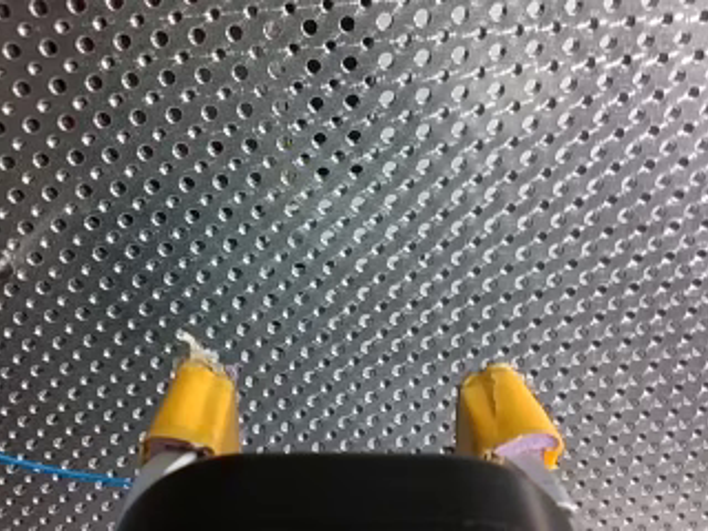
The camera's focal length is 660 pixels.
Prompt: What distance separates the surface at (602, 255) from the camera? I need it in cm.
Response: About 41.9 cm from the camera.

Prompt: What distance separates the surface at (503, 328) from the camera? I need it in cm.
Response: About 43.9 cm from the camera.

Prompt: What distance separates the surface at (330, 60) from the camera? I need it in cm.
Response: About 36.6 cm from the camera.

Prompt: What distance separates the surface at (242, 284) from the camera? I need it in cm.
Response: About 41.9 cm from the camera.

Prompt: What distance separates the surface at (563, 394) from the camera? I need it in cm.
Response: About 46.2 cm from the camera.

